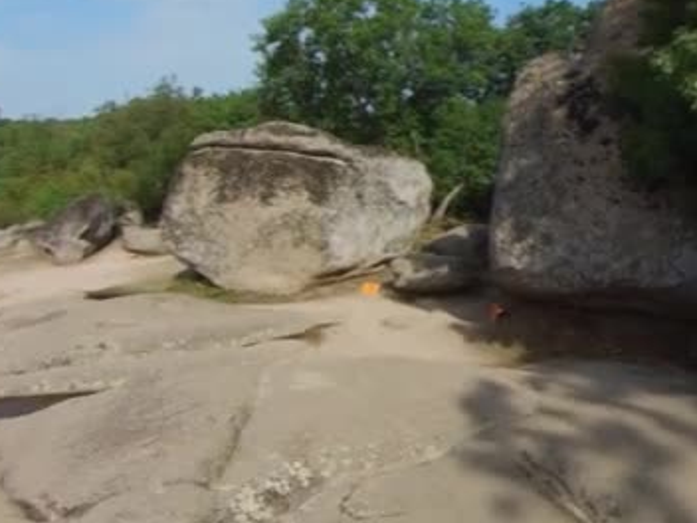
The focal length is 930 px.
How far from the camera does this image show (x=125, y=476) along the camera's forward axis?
475 cm

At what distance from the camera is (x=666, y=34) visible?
5718 millimetres

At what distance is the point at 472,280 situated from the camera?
816 cm

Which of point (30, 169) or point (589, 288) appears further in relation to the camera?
point (30, 169)

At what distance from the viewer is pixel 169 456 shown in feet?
15.9

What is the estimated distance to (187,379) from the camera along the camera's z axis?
19.1 ft

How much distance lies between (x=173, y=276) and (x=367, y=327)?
3.75m

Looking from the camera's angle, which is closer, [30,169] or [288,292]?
[288,292]

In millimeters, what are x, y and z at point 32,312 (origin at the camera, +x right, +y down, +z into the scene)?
(-2899, 465, 8819)

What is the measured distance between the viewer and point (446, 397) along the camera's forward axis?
5193 millimetres

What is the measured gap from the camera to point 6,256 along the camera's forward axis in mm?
15397

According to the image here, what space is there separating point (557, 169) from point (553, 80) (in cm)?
86

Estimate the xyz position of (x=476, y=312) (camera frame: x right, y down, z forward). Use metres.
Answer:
(1.06, 0.42, 7.71)

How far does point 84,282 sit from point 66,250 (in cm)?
262

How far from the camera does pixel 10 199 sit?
23.9 meters

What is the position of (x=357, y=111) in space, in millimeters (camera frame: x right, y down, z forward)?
(132, -2126, 13275)

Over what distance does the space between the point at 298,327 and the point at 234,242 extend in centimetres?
193

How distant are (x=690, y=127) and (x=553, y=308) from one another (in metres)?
1.82

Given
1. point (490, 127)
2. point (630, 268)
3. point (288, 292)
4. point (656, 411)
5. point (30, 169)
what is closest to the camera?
point (656, 411)

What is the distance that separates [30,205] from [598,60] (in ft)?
55.0

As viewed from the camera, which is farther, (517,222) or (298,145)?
(298,145)

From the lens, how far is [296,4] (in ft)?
43.4

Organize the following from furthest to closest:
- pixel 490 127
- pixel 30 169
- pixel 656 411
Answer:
1. pixel 30 169
2. pixel 490 127
3. pixel 656 411
